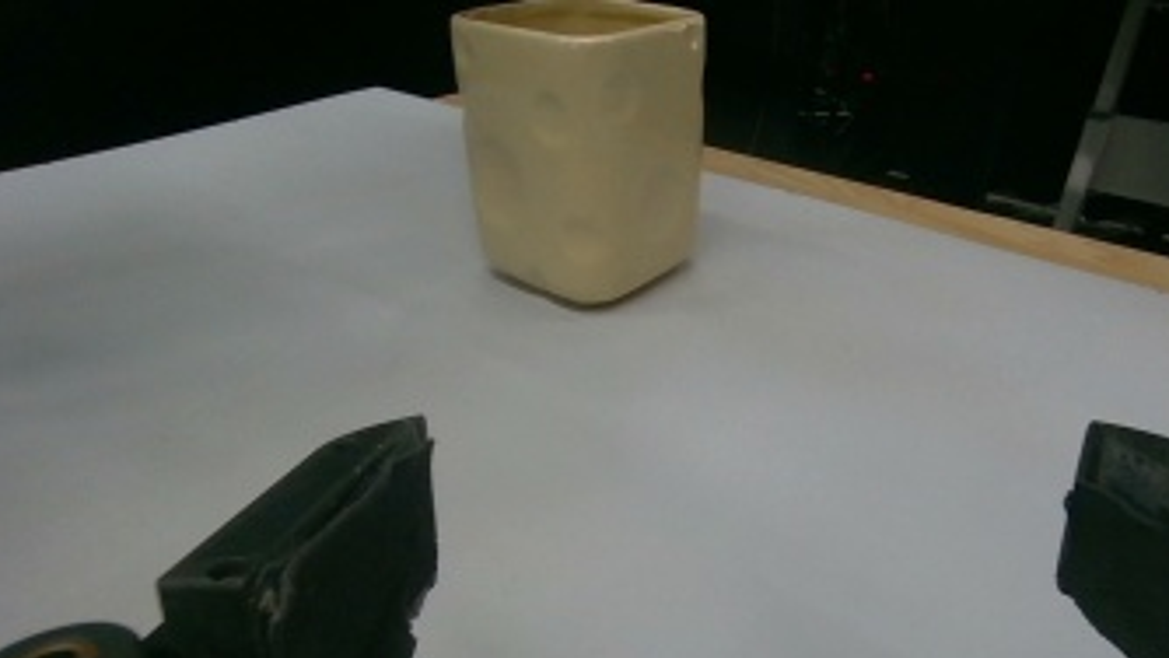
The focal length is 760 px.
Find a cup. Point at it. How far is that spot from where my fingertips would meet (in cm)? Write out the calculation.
Where the fingertips would meet: pixel (731, 463), depth ~ 11.2 cm
Cup: pixel (582, 148), depth ~ 28.8 cm
Forward = object depth - fingertip depth = 28.8 - 11.2 = 17.6 cm
Right of the fingertips ~ -4.2 cm
Down from the fingertips ~ -10.9 cm
Straight-line distance = sqrt(forward**2 + right**2 + down**2) = sqrt(17.6**2 + (-4.2)**2 + (-10.9)**2) = 21.1 cm
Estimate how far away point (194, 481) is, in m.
0.243
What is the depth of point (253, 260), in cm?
37.2
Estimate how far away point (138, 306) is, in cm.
33.4
